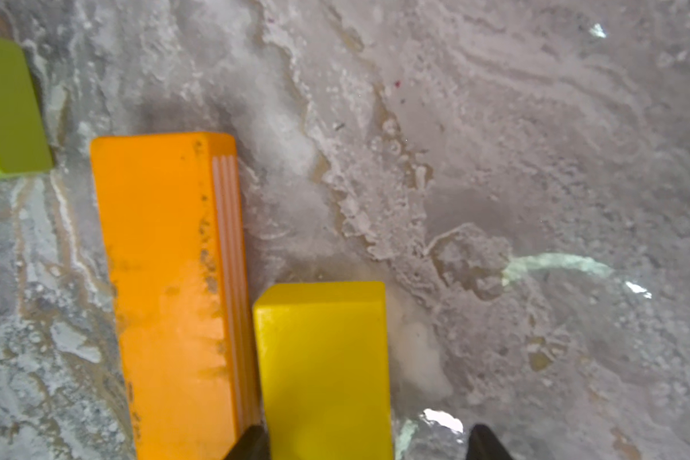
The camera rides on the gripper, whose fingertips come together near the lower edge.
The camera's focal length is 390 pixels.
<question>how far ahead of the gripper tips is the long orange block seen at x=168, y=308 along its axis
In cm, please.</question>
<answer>1 cm</answer>
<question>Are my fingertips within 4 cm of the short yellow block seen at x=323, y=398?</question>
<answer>Yes</answer>
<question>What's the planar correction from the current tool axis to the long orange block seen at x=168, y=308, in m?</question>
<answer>Left 0.05 m, up 0.03 m</answer>
